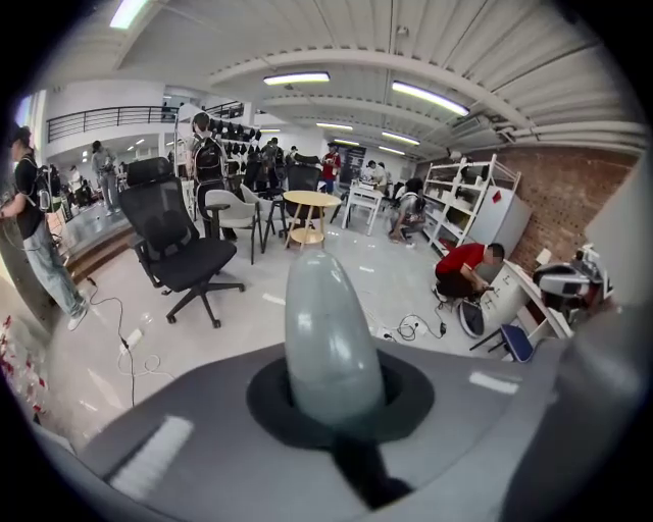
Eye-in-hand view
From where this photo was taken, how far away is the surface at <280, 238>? About 2.13 m from the camera.
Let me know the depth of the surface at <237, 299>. Roughly 1.14 m from the viewpoint.
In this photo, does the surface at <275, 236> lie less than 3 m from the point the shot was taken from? Yes.
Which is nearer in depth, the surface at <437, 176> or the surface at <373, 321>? The surface at <373, 321>, I think.
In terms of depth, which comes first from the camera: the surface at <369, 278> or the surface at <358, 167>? It looks like the surface at <369, 278> is nearer.
